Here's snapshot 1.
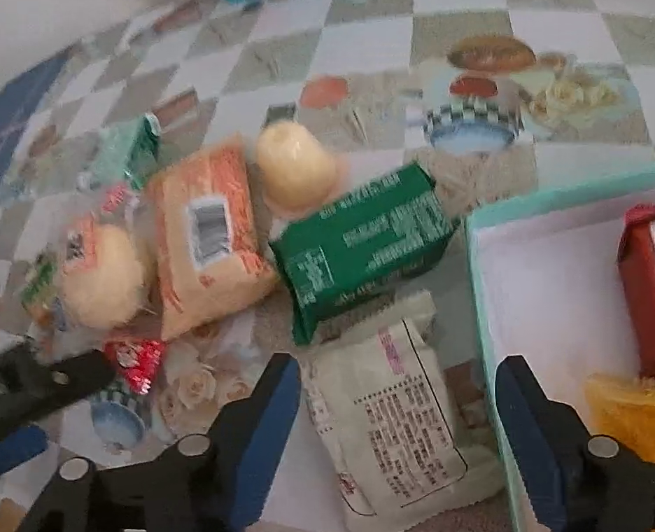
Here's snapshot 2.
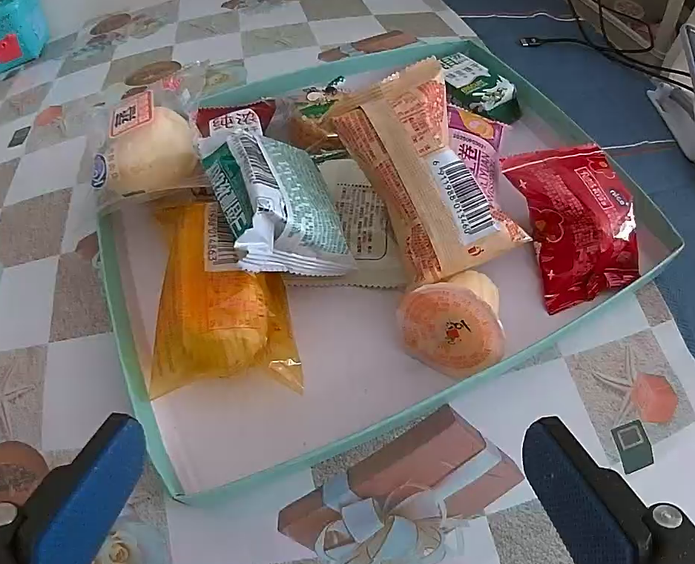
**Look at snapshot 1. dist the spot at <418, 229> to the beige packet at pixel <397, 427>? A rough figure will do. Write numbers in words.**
three inches

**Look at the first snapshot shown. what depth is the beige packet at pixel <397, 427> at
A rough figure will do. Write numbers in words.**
six inches

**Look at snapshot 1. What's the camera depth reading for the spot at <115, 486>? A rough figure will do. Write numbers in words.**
three inches

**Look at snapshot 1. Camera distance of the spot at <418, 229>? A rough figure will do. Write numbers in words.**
six inches

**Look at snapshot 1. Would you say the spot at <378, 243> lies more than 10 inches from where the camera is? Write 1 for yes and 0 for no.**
0

